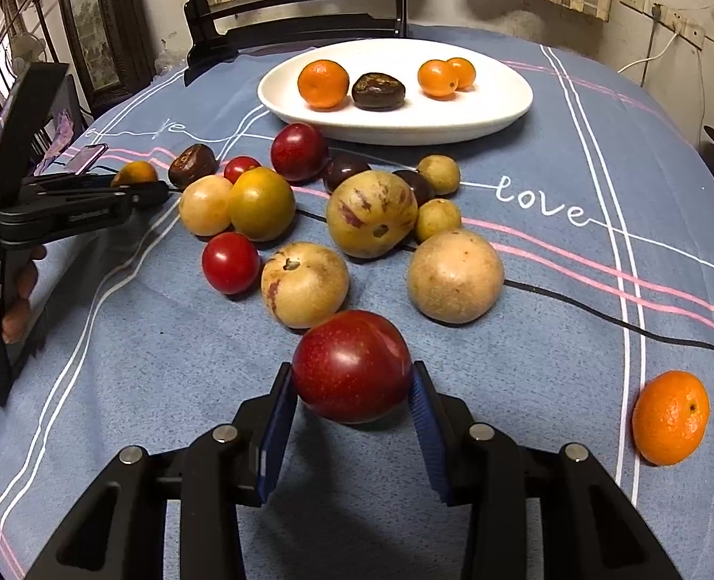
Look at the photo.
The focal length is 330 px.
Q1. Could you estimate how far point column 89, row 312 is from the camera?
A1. Estimated at 0.166 m.

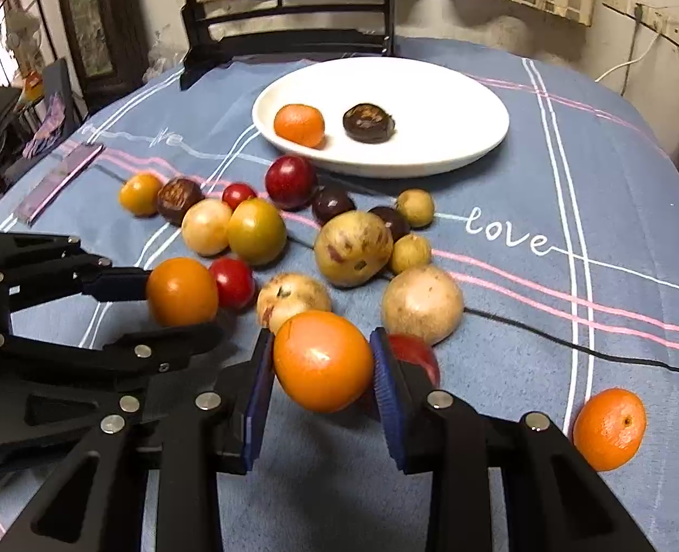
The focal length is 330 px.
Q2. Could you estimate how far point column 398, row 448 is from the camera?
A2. Estimated at 0.073 m.

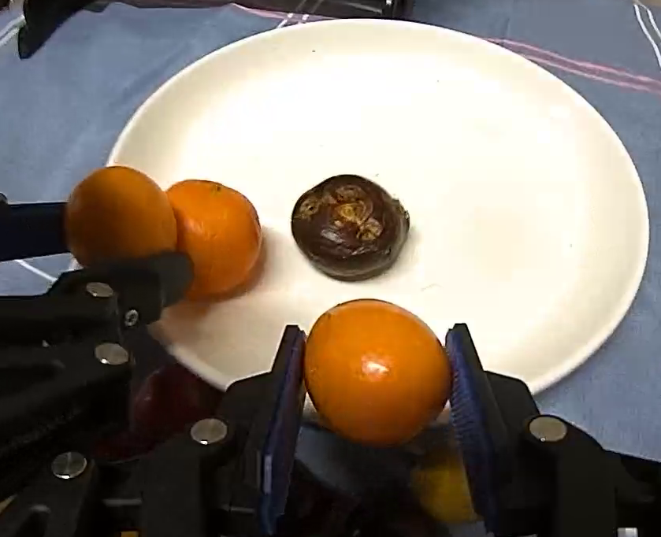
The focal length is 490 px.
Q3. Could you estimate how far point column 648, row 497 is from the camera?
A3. Estimated at 0.062 m.

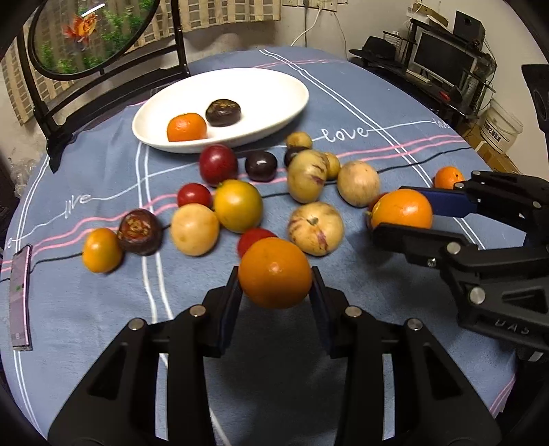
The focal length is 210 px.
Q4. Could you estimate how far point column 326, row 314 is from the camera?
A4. Estimated at 0.079 m.

